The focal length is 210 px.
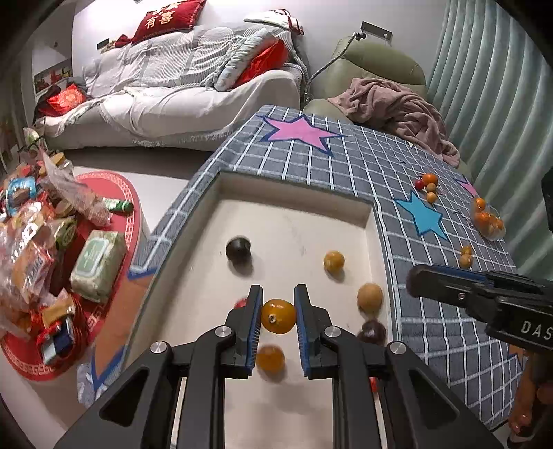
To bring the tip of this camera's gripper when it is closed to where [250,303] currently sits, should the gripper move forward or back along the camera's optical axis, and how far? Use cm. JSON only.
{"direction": "back", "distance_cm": 3.2}

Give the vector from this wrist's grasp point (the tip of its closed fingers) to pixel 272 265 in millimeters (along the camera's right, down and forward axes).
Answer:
(-6, -5, 82)

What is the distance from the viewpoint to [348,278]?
0.705 ft

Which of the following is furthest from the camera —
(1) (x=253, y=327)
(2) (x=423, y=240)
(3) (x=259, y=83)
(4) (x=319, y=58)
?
(4) (x=319, y=58)

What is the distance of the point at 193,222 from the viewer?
21.3 centimetres

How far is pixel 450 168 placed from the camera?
1.765 feet

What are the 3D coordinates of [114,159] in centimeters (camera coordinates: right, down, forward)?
(-124.8, -58.4, 118.5)

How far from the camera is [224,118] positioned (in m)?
0.89

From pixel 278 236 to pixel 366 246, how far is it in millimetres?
110

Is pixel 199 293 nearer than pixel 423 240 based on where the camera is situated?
Yes

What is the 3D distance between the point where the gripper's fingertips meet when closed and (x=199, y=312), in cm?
8.6

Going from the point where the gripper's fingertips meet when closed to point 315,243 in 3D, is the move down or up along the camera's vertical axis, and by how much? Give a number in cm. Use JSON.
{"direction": "up", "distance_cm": 2.7}

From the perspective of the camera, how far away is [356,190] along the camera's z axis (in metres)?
0.33

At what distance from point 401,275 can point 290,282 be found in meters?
0.14

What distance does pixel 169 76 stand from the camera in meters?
1.13

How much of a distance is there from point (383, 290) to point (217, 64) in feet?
5.22

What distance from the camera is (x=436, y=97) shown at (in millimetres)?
1032

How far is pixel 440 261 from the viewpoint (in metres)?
0.25

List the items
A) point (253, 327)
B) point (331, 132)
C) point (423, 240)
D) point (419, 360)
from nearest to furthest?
point (419, 360), point (253, 327), point (423, 240), point (331, 132)

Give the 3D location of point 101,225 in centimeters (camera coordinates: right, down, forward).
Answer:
(-46.5, -2.9, 41.7)

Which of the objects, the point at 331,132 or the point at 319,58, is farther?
the point at 319,58

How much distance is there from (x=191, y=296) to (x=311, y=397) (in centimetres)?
13.7

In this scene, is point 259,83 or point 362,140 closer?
point 362,140

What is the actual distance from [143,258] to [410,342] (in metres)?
0.29

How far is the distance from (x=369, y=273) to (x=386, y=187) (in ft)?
0.69

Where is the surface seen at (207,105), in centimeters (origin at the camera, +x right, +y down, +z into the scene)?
(-35.0, -64.1, 86.1)

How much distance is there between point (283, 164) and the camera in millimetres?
344
